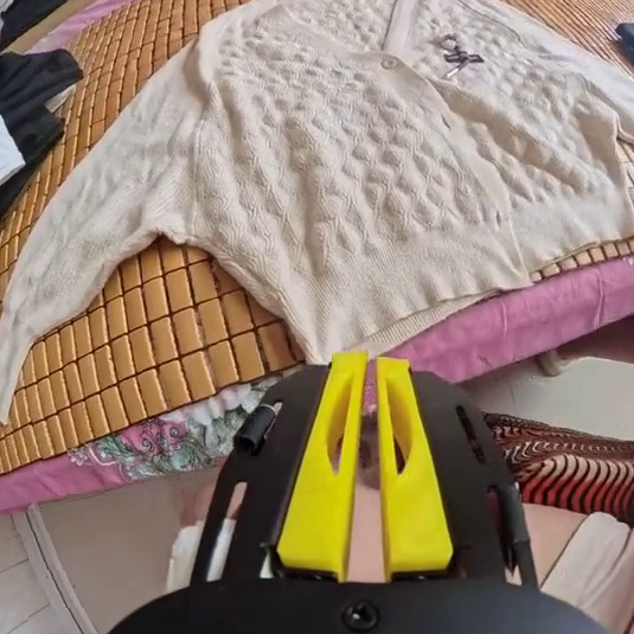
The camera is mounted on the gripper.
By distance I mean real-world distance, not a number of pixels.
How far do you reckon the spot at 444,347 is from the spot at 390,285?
around 74mm
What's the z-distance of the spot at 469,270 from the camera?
around 263mm
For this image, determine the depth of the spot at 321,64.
around 343mm
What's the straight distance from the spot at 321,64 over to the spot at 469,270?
around 306mm
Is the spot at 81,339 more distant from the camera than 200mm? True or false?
true
